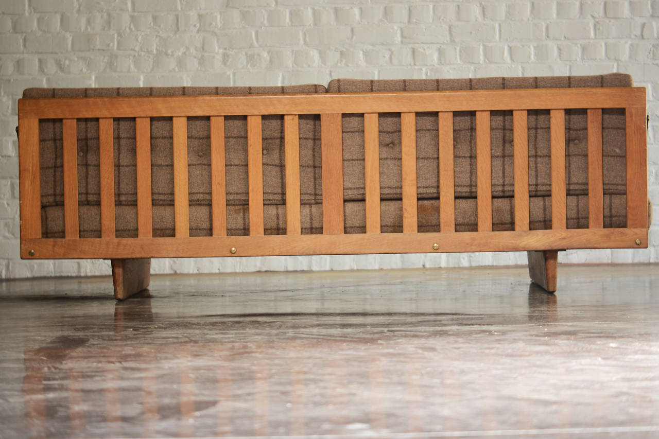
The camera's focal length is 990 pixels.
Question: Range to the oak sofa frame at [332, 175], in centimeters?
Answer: about 326.4 cm

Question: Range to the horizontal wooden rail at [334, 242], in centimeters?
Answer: about 325.6 cm

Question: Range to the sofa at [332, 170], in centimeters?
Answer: about 326.4 cm

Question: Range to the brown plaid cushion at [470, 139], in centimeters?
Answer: about 327.8 cm

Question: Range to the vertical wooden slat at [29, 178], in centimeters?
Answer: about 330.5 cm

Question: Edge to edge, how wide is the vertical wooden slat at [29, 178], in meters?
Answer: about 0.070 m

